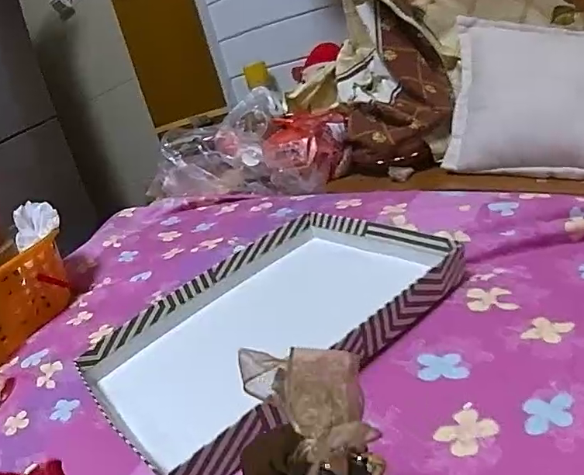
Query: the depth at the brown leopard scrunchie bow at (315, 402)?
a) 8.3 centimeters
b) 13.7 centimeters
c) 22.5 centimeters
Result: b
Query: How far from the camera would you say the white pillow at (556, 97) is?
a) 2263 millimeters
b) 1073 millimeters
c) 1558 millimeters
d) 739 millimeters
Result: d
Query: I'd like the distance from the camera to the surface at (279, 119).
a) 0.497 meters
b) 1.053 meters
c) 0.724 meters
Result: b
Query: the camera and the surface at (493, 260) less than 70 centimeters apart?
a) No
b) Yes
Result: b
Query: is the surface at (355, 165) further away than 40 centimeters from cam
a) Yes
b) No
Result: a
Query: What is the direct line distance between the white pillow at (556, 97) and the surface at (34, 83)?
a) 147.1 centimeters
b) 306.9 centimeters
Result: a
